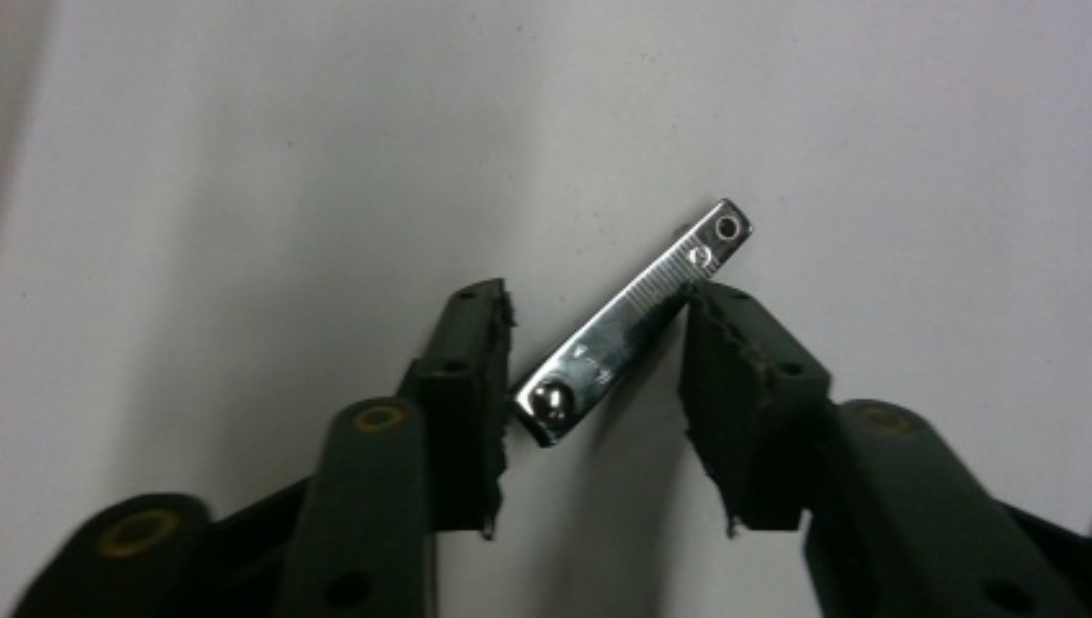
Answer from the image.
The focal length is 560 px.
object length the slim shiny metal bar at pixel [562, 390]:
2.3 inches.
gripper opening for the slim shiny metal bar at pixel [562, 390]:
0.4 inches.
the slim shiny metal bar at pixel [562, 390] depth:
4.0 inches.
